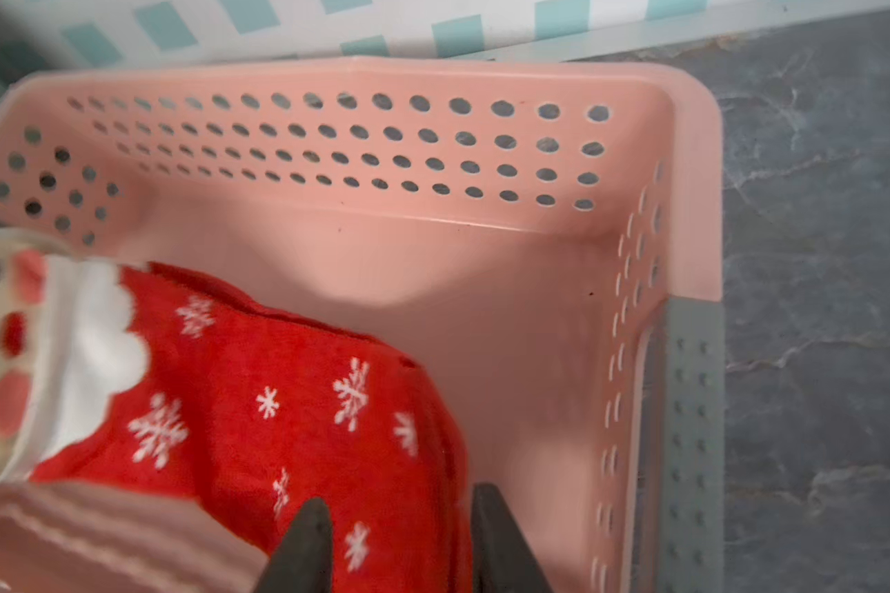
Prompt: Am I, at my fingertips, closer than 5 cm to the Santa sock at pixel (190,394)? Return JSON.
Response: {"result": false}

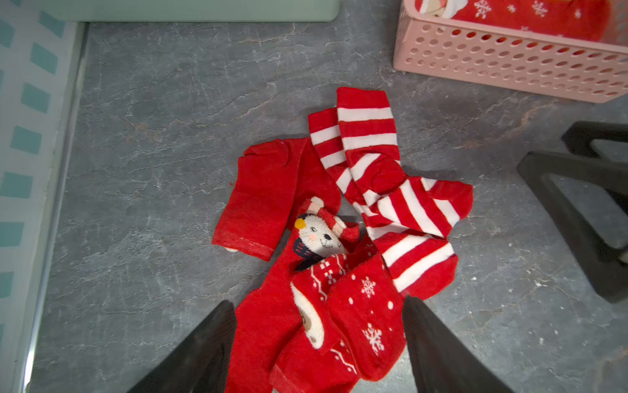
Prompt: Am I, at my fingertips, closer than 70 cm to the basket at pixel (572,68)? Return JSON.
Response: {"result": true}

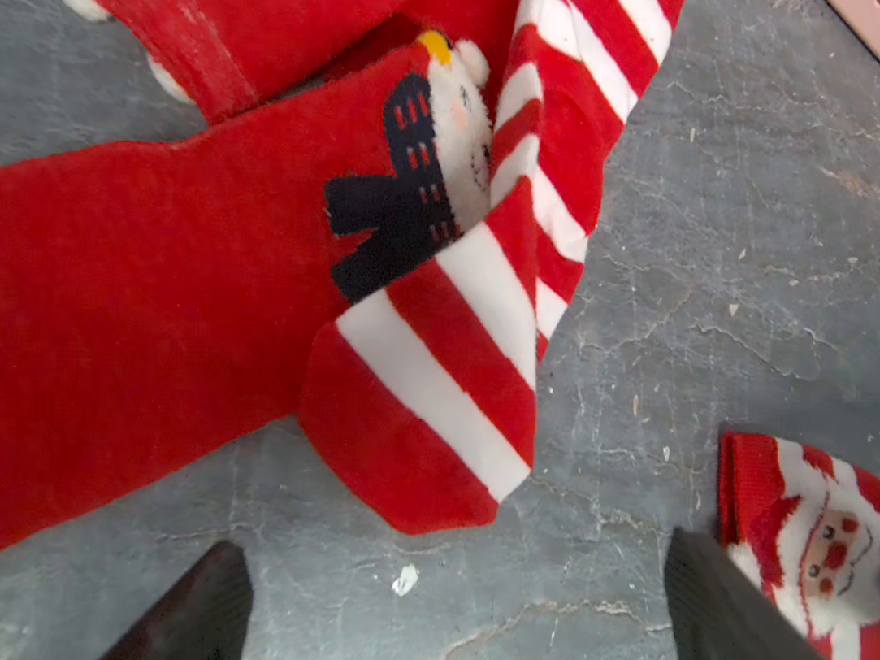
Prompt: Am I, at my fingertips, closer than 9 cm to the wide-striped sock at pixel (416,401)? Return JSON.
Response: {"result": true}

